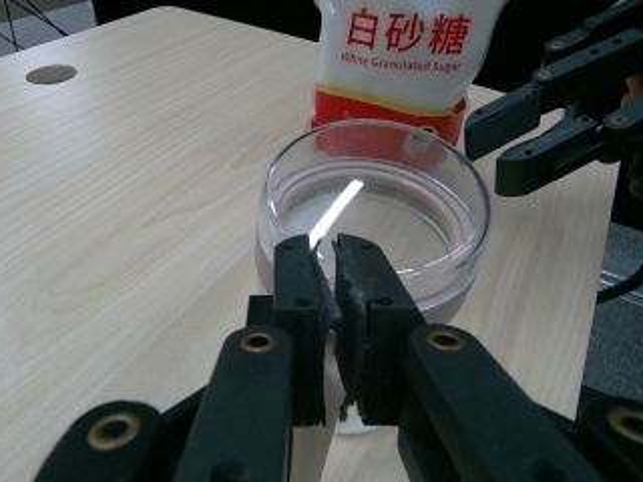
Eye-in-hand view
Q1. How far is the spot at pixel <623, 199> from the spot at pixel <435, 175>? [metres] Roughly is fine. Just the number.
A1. 1.25

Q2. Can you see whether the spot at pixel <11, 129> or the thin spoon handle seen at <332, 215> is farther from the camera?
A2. spot at pixel <11, 129>

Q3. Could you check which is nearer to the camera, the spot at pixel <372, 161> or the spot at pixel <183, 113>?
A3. spot at pixel <372, 161>

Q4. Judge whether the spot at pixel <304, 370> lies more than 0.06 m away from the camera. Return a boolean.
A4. true

